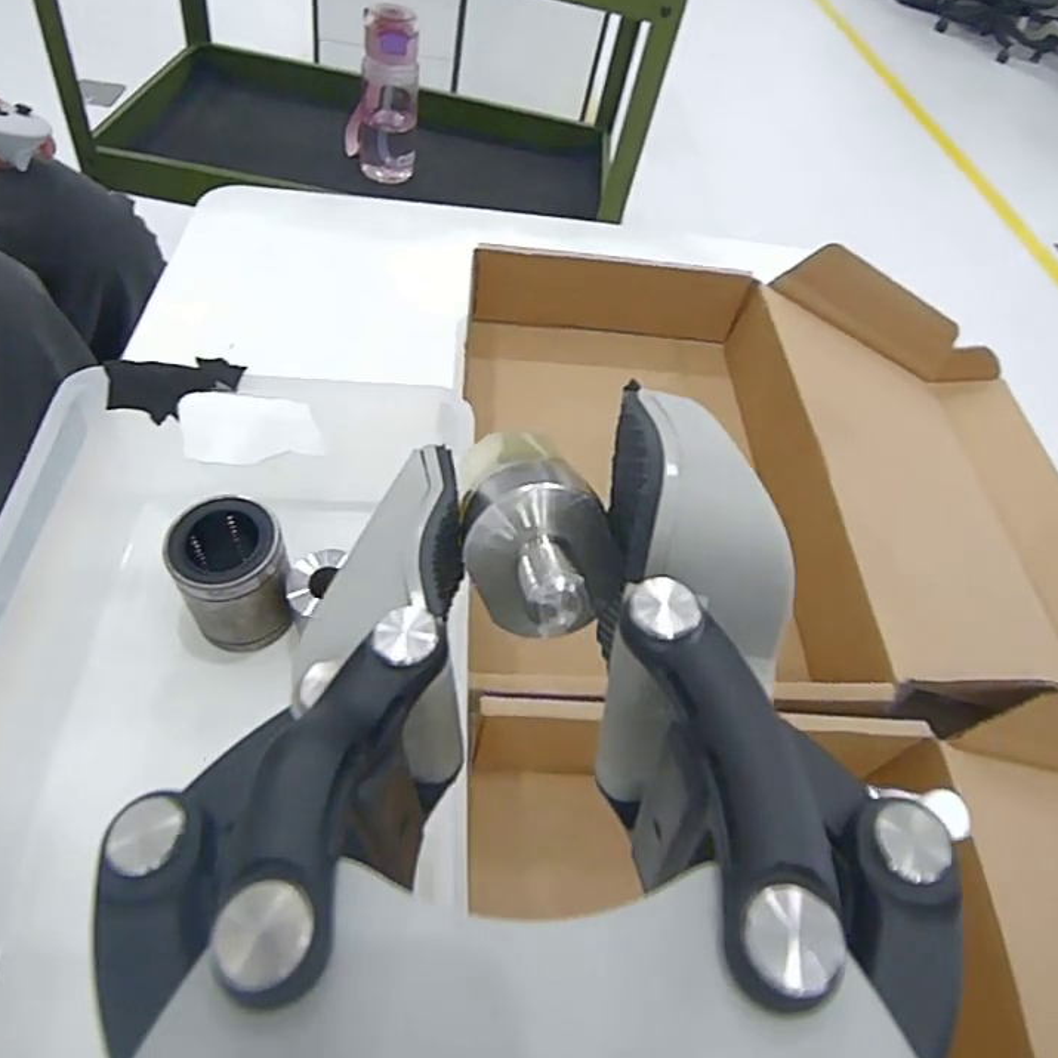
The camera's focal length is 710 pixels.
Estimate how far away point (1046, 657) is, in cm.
43.8
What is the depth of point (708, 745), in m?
0.07
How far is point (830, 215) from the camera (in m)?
1.98
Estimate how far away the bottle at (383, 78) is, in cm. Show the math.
True span ≈ 22.1 cm
Edges: (377, 182), (389, 5)
Span in pixels = √((389 − 377)² + (182 − 5)²) = 177 px
Distance from the camera = focal length × true span ÷ span in pixels = 710 × 22.1 ÷ 177 = 88.6 cm
